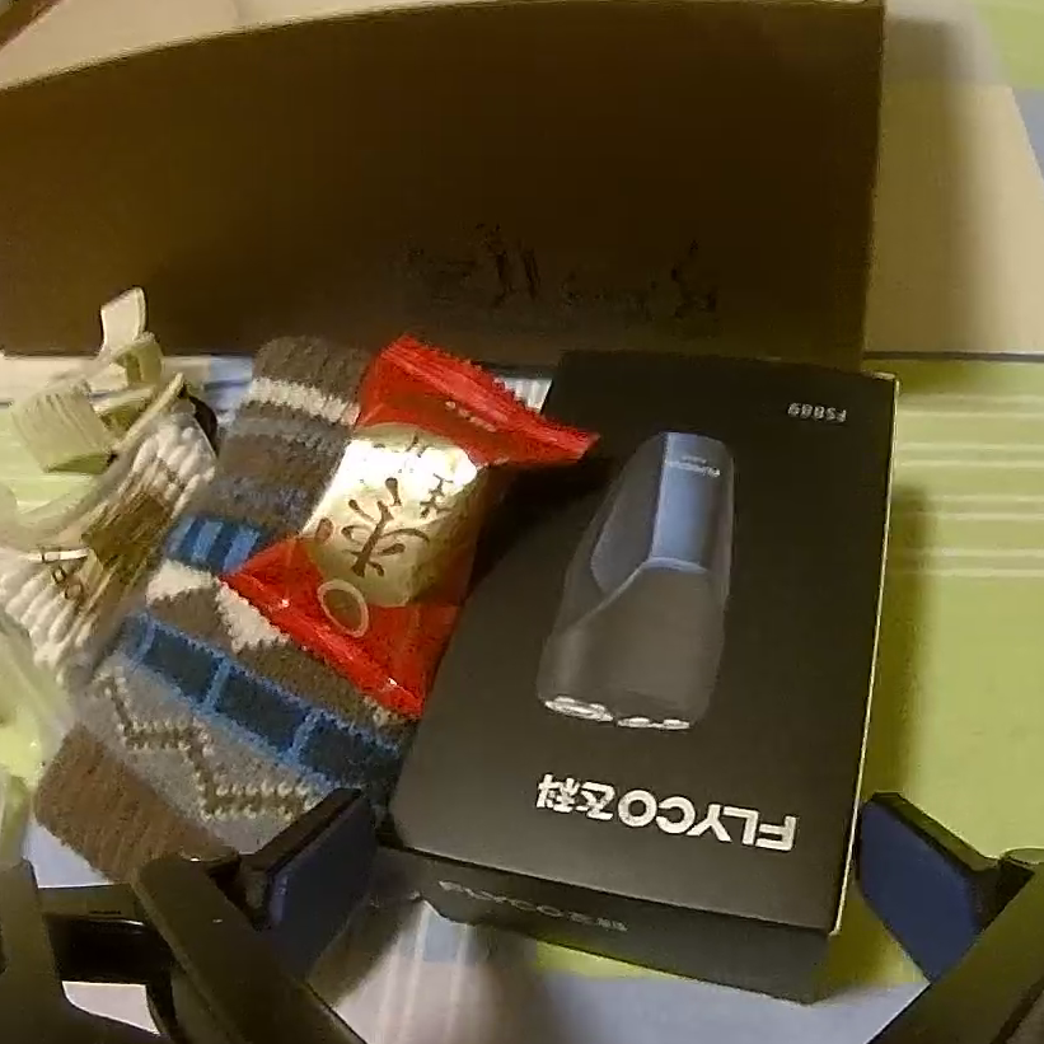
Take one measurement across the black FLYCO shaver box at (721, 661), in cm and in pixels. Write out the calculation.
Real size ≈ 7.8 cm
Edge pixels: (464, 605), (869, 694)
Size in the image = sqrt((869 - 464)^2 + (694 - 605)^2) = 415 px
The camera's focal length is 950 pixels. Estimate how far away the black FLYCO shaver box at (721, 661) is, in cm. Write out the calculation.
Distance = focal length * real size / size in the image = 950 * 7.8 / 415 = 17.9 cm
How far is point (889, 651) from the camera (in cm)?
21.3
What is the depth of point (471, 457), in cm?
17.6
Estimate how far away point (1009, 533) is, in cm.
22.8
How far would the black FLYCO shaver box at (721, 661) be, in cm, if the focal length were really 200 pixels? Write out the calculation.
Distance = focal length * real size / size in the image = 200 * 7.8 / 415 = 3.8 cm
